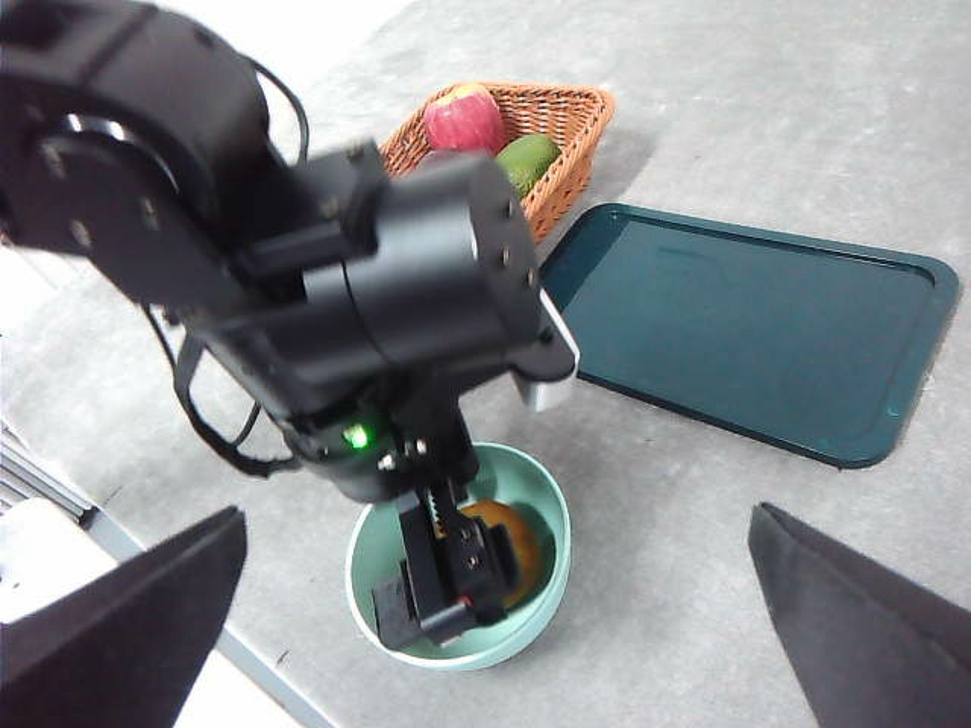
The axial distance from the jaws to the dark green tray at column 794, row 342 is 0.30 m.
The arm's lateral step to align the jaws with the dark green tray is 0.18 m to the right.
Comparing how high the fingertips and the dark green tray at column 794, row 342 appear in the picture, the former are lower.
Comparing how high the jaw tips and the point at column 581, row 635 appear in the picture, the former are higher.
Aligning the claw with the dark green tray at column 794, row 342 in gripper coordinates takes 0.18 m to the right and 0.07 m down.
